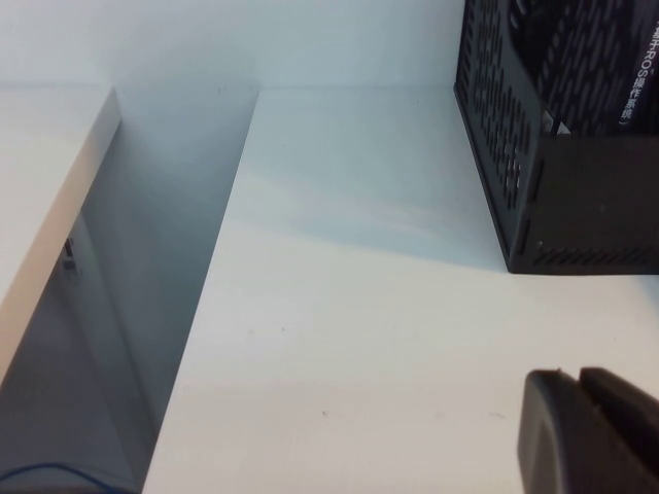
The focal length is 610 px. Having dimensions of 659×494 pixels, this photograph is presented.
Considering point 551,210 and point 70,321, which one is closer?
point 551,210

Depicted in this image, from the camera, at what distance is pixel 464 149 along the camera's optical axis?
1.595 ft

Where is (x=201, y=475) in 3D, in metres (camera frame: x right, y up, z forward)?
(-0.056, -0.098, 0.269)

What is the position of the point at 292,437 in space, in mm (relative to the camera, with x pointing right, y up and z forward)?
(-17, -87, 284)

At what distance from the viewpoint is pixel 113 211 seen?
65.6 cm

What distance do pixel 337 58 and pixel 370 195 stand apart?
0.182 meters

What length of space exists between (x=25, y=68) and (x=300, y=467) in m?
0.474

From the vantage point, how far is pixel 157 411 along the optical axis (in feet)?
2.798

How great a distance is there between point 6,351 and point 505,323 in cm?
28.1

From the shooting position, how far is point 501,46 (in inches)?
15.46

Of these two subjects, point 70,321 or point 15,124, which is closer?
point 15,124

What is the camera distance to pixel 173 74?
0.567 metres

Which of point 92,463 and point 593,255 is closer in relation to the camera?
point 593,255

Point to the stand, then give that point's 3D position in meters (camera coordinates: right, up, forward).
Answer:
(578, 207), at (0.136, 0.023, 0.342)

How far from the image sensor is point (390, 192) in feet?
1.446

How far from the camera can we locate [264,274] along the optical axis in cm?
37.3

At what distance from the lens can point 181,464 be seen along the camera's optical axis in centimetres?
27.3

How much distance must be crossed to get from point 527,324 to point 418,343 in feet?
0.204
